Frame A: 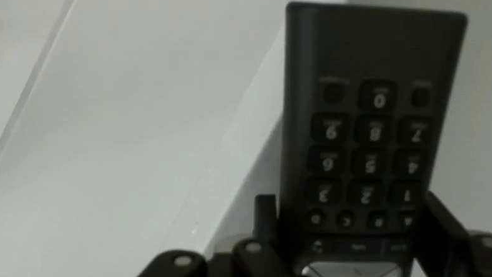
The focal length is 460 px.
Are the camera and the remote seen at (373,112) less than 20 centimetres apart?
yes
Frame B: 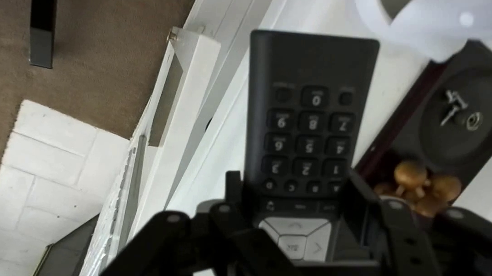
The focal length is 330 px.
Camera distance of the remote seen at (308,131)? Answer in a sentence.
The remote seen at (308,131) sits about 13.7 centimetres away.
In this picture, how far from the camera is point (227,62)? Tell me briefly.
94.2 centimetres, roughly.
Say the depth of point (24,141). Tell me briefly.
Approximately 139.1 centimetres.
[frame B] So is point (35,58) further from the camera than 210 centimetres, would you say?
no
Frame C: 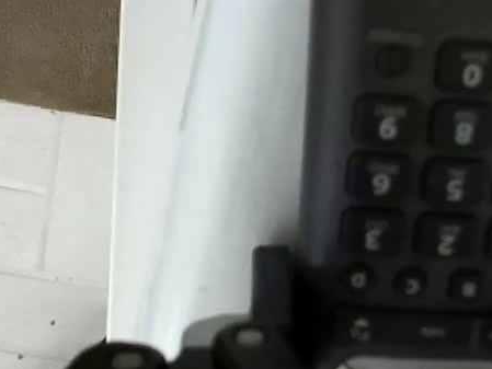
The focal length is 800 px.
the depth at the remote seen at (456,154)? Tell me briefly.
13.5 centimetres from the camera.
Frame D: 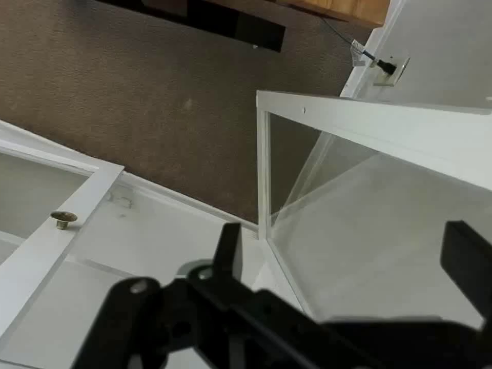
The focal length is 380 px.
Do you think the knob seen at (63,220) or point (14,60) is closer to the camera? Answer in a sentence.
The knob seen at (63,220) is nearer.
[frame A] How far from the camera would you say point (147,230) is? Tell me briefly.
Approximately 51.1 centimetres.
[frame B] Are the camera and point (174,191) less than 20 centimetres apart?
no
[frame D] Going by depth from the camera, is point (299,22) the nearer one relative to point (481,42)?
no
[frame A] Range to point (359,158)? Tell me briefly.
Depth: 13.0 centimetres.
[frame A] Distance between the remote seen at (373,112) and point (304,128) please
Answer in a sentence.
I'd say 2.0 centimetres.
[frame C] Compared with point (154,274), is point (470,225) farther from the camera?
no
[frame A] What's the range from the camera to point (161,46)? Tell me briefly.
Approximately 43.3 centimetres.
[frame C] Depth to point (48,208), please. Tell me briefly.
Somewhere near 146.9 centimetres.
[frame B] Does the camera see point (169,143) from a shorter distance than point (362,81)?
no
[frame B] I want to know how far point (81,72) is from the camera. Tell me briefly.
136.0 centimetres or so.
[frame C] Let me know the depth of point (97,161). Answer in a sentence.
It's about 144.9 centimetres away.
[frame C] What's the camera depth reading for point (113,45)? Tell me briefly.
138.9 centimetres or so.
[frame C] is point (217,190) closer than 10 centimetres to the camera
no
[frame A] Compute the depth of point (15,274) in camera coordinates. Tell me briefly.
Approximately 45.9 centimetres.
